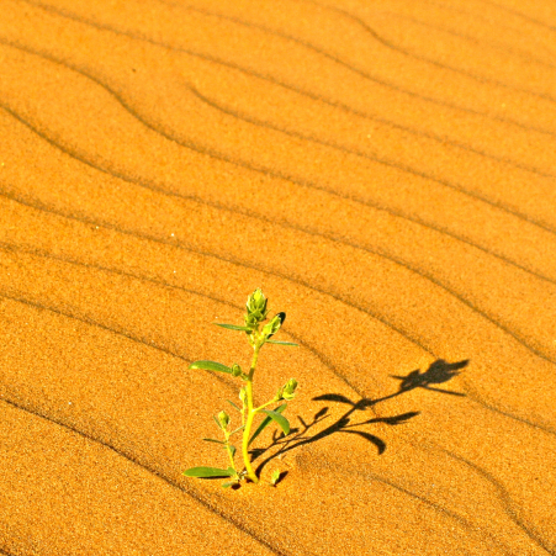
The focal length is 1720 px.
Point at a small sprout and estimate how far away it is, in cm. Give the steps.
Location: (247, 406)
Edge pixels: (234, 486), (259, 290)
Apparent size = sqrt((259 - 234)^2 + (486 - 290)^2) = 198 px
True size: about 14.0 cm
Depth = focal length * true size / apparent size = 1720 * 14.0 / 198 = 121.6 cm
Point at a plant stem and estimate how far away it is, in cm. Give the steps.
Location: (249, 417)
Edge pixels: (249, 481), (254, 344)
Apparent size = sqrt((254 - 249)^2 + (481 - 344)^2) = 137 px
True size: about 10.0 cm
Depth = focal length * true size / apparent size = 1720 * 10.0 / 137 = 125.5 cm
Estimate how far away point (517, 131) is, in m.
1.752
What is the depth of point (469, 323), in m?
1.447
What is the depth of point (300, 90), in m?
1.749
